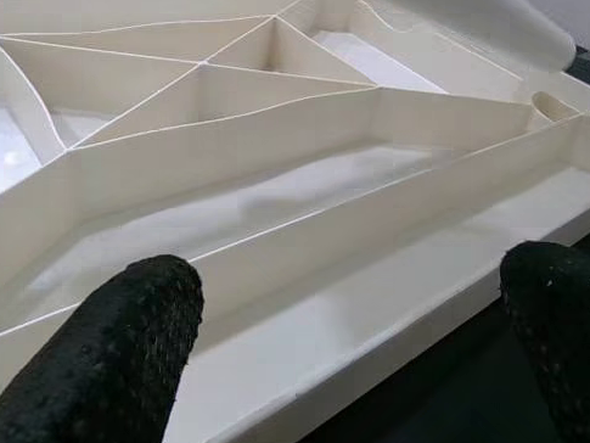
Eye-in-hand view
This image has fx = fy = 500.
Estimate the distance from the camera to the spot at pixel x=230, y=262. [cm] Round it. -> Approximately 16 cm.
Estimate the distance from the camera to the spot at pixel x=20, y=281. [cm] Round it. -> Approximately 17 cm.
Estimate the distance from the camera to the spot at pixel x=130, y=276. [cm] Round it. -> Approximately 8 cm.
Estimate the distance from the camera to the spot at pixel x=68, y=248. [cm] Round it. -> Approximately 18 cm.
Estimate the distance from the camera to the spot at pixel x=515, y=247. [cm] Round it. -> Approximately 10 cm.
Estimate the distance from the camera to the spot at pixel x=478, y=236. [cm] Round it. -> Approximately 23 cm.
How far is the spot at pixel x=46, y=362 from where the picture was taken, in cm? Round it. -> Approximately 6 cm.
How far is the spot at pixel x=68, y=248 away from the spot at pixel x=20, y=281, in cm? Round it. -> Approximately 2 cm.
